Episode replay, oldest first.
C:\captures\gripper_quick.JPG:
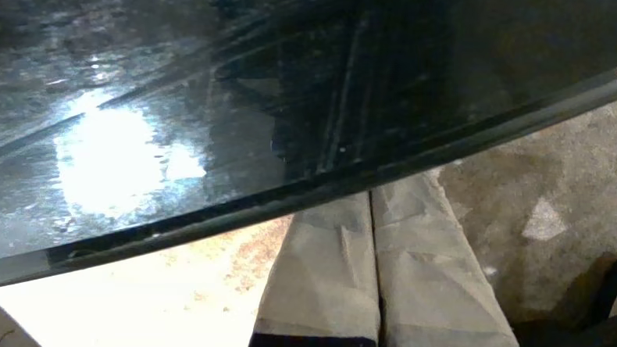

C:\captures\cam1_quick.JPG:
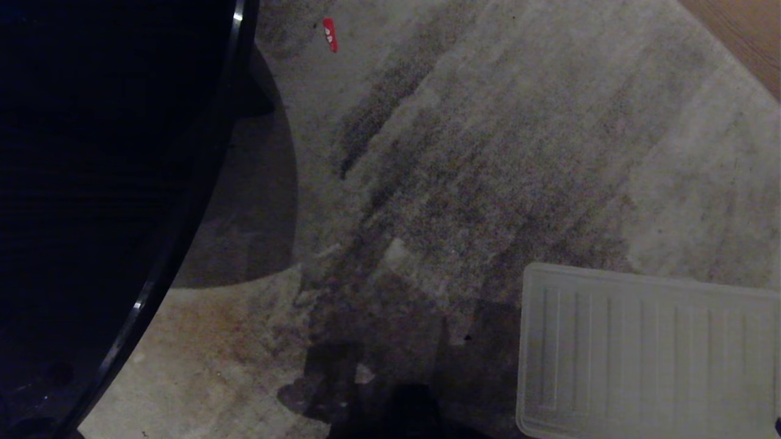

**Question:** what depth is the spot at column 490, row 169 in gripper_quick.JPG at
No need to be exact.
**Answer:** 51 centimetres

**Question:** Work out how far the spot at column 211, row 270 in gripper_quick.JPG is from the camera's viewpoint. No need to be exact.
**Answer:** 55 centimetres

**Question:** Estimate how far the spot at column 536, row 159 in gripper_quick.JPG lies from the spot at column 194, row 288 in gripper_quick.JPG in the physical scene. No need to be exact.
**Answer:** 38 centimetres

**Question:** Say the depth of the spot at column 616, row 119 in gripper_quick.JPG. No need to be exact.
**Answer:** 49 centimetres

